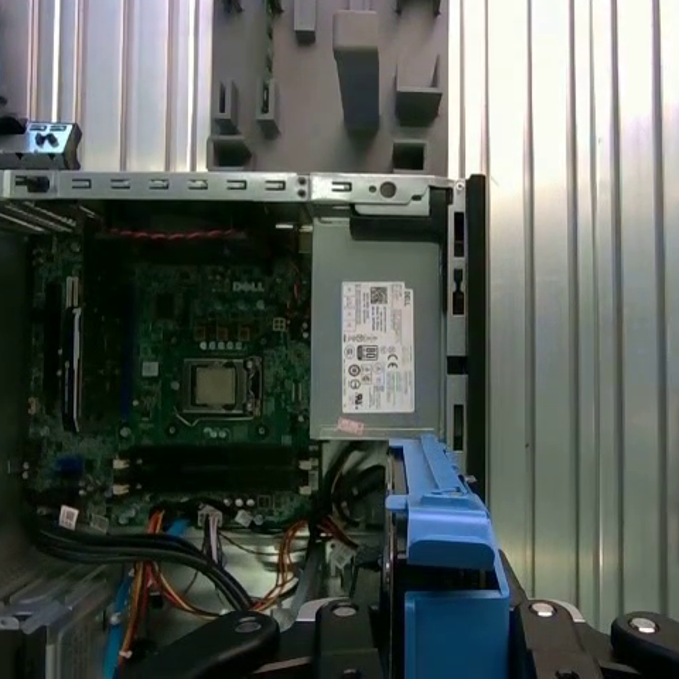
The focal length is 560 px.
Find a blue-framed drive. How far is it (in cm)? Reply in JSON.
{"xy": [454, 628], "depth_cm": 11.0}
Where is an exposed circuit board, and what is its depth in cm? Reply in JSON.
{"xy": [169, 385], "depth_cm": 46.2}
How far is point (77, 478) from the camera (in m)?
0.46
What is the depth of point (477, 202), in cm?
32.4
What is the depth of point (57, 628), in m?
0.34
